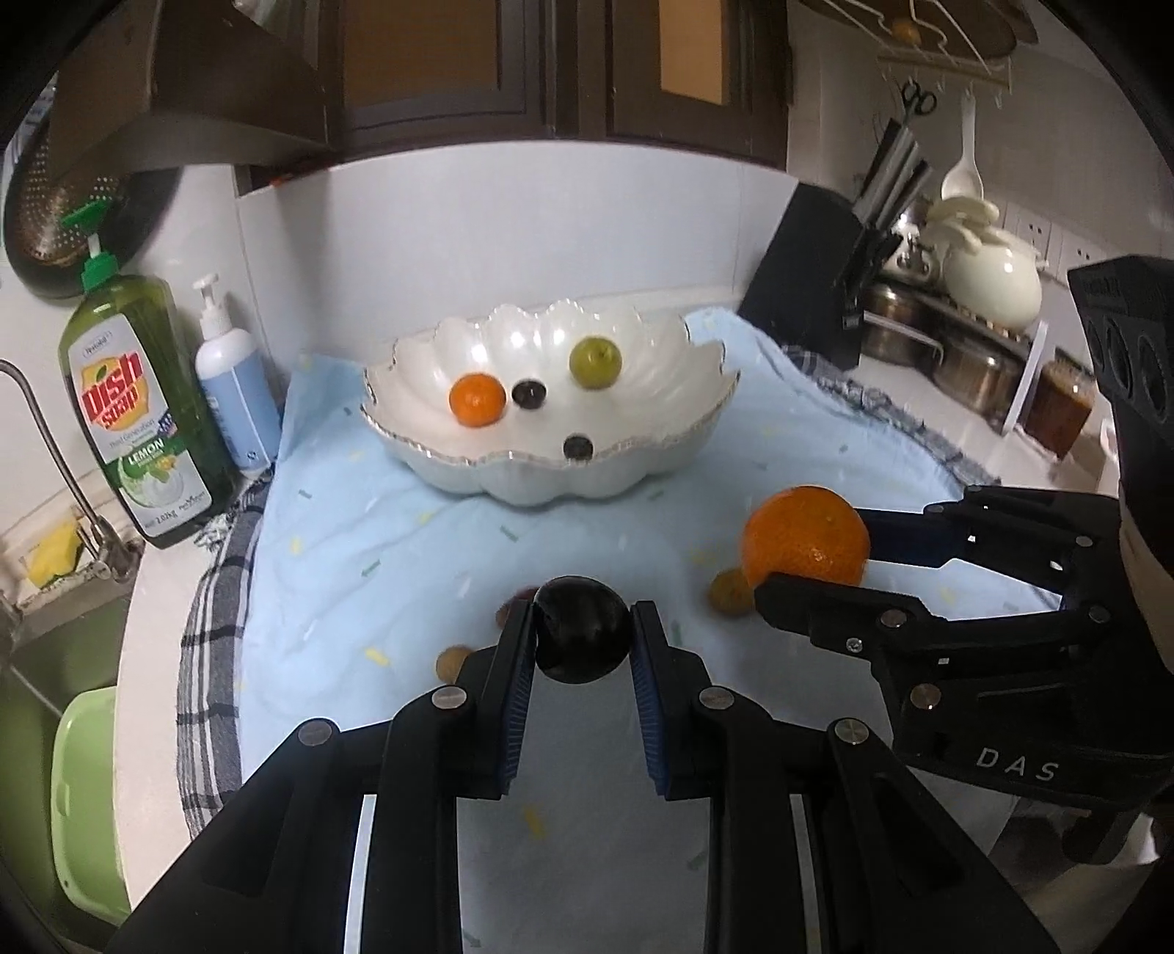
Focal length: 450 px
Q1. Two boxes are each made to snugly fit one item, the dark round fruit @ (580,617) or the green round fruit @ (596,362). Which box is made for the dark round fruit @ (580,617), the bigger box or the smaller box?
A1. the smaller box

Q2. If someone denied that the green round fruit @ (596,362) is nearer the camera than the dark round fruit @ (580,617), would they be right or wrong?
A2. right

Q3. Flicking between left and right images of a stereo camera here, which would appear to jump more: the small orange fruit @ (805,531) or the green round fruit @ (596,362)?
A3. the small orange fruit

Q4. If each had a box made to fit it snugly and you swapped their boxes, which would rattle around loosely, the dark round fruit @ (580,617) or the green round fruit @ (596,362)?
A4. the dark round fruit

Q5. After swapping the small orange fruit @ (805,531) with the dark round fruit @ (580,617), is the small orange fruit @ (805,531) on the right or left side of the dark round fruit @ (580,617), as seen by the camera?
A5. left

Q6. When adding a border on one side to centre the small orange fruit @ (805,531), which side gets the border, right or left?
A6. right

